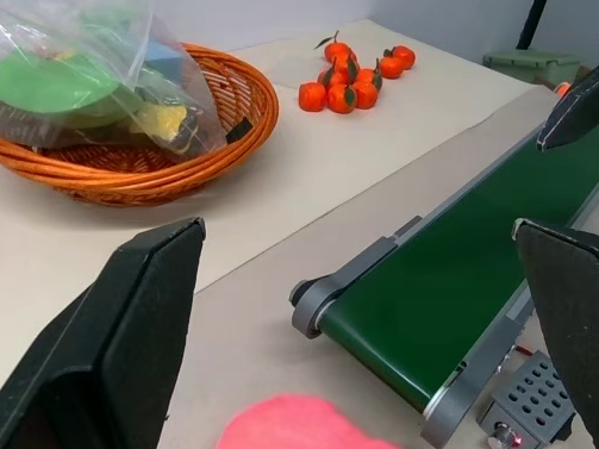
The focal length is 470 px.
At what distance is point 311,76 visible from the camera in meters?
0.692

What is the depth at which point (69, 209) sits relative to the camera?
1.375 feet

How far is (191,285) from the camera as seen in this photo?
94mm

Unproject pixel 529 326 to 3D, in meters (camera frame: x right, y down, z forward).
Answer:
(0.182, 0.081, 0.365)

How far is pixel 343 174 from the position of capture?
1.659ft

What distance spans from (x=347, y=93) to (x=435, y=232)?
0.311 metres

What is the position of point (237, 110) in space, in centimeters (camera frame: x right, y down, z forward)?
(-6.7, -12.5, 51.2)

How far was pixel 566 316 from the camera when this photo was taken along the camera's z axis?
0.273ft

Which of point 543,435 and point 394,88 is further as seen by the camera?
point 394,88

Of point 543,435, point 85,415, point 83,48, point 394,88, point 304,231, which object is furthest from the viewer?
point 394,88

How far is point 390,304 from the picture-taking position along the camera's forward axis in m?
0.288

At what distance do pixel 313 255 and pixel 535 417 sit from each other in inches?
8.03

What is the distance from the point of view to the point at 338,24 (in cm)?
87.5

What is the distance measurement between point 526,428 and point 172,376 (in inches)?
10.05

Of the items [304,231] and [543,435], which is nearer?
[543,435]

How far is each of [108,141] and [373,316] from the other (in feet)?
0.899

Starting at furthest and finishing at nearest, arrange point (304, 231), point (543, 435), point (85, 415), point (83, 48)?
point (304, 231) > point (83, 48) > point (543, 435) > point (85, 415)

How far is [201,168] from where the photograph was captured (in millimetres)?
389

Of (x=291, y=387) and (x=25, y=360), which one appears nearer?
(x=25, y=360)

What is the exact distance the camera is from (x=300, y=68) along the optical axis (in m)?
0.711

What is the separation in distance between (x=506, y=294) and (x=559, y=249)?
234 mm

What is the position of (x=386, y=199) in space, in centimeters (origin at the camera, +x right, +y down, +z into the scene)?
(9.0, -2.6, 48.0)

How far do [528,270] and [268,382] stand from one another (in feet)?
0.783
